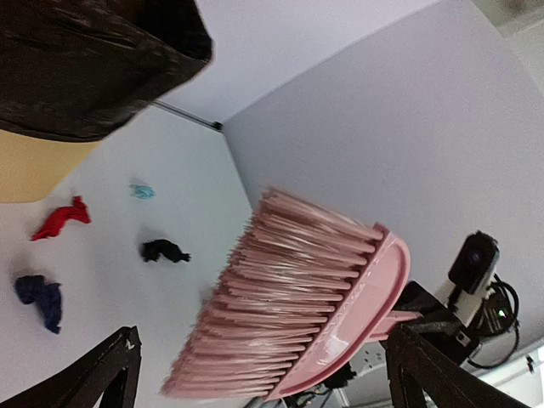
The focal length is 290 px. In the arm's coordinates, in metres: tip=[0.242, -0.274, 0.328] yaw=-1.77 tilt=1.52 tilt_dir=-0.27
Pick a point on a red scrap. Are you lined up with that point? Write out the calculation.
Red scrap: pixel (55, 221)
Where the gripper would land if it went straight down: (201, 365)
Gap right in the image ≈ -0.079 m
Gap up in the image ≈ 0.204 m
Image right, in the arm's axes = (cos(yaw), sin(yaw)) = (cos(-1.77), sin(-1.77)) = (-0.198, -0.980)
Image up, in the arm's axes = (-sin(yaw), cos(yaw)) = (0.980, -0.198)
Move = gap right × image right + gap up × image up = -0.079 × (-0.198, -0.980) + 0.204 × (0.980, -0.198) = (0.216, 0.037) m
Goal = tip + move = (0.242, -0.274) + (0.216, 0.037) = (0.458, -0.237) m
Length of the move = √(0.216² + 0.037²) = 0.219 m
Lined up (within 0.02 m)? 0.219 ≥ 0.02, so no
